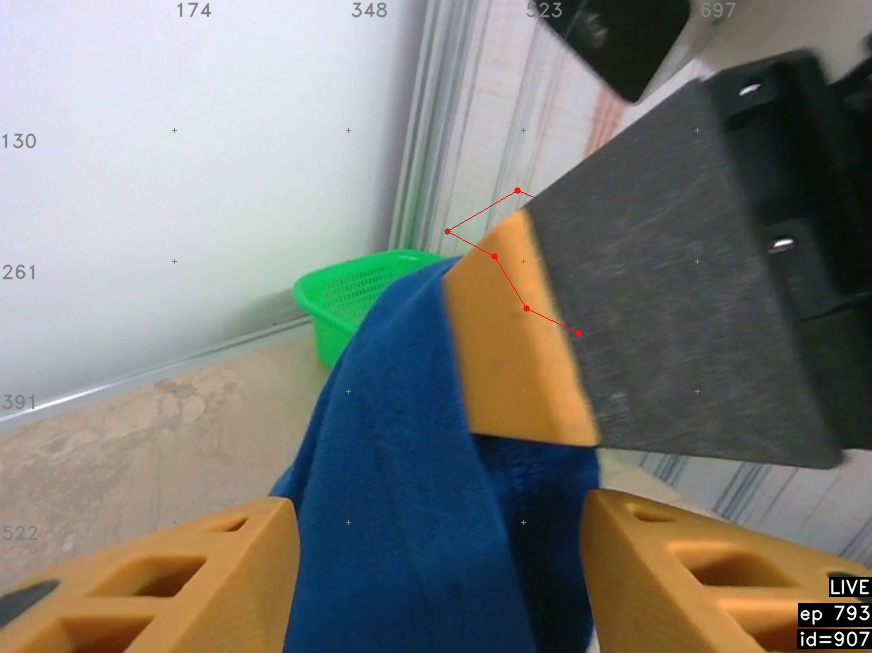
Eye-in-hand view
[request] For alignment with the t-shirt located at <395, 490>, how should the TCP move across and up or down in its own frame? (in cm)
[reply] 0.7cm to the left; 0.7cm up
